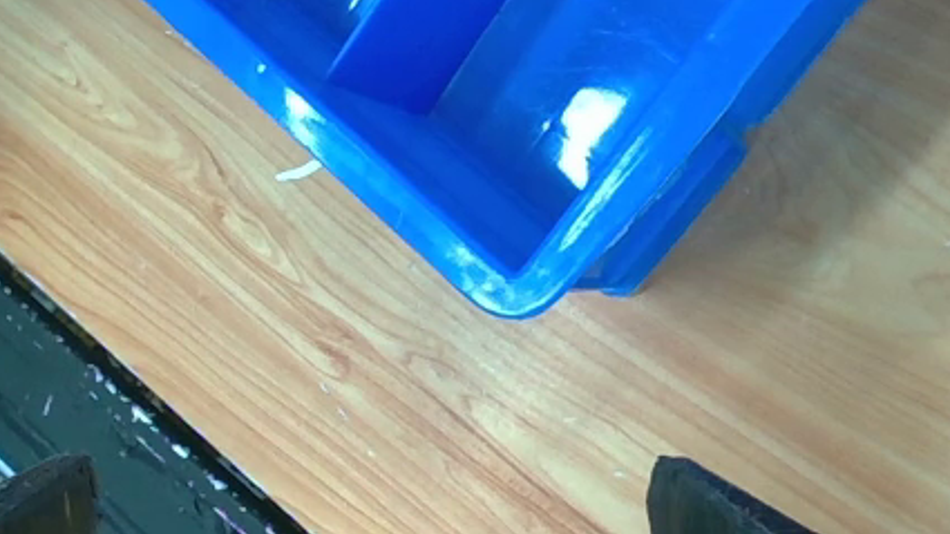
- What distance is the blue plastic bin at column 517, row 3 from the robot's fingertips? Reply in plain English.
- The Euclidean distance from the gripper fingertips to the blue plastic bin at column 517, row 3 is 7.4 in.
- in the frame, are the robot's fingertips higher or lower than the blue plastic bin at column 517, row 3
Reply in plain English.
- In the frame, the robot's fingertips appear lower than the blue plastic bin at column 517, row 3.
